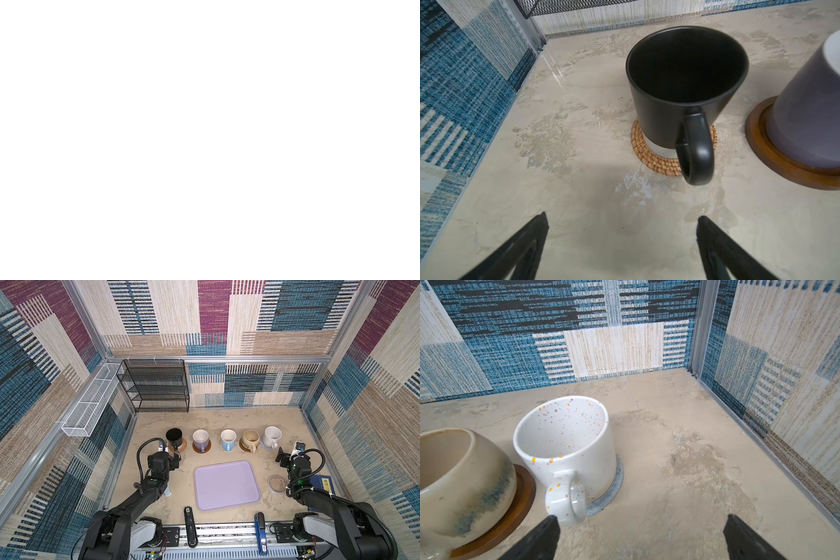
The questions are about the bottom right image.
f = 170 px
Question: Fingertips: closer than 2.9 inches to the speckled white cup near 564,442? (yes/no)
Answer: No

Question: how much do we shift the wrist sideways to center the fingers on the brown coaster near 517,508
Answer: 5.7 inches to the left

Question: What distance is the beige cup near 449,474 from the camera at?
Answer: 5.4 inches

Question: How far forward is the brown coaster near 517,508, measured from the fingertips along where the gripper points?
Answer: 3.2 inches

